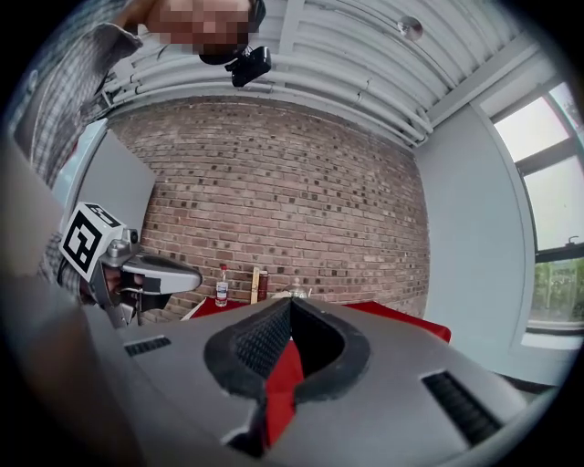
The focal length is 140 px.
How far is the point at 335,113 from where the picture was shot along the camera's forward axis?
118.6 centimetres

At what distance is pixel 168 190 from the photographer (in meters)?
0.77

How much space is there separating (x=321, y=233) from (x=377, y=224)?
53.3 centimetres

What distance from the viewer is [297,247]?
0.90m

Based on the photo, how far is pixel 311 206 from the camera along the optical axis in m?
0.96

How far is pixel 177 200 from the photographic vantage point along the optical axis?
775mm

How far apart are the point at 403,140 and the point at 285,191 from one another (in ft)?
6.12

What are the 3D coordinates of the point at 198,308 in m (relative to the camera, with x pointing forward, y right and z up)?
(0.570, -0.472, -0.394)

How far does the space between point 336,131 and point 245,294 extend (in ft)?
5.14

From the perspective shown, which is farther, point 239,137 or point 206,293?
point 239,137

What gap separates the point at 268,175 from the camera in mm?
927

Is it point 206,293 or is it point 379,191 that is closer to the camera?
point 206,293

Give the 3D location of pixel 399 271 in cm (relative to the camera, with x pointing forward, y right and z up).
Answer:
(104.6, 98.2, -36.6)

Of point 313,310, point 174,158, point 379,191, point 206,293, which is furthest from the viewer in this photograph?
point 379,191

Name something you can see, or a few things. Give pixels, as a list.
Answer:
- kettle (295, 293)

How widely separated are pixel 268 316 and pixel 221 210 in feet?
2.93

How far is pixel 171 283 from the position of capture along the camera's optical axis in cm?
13.2

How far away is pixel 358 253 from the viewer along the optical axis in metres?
0.98
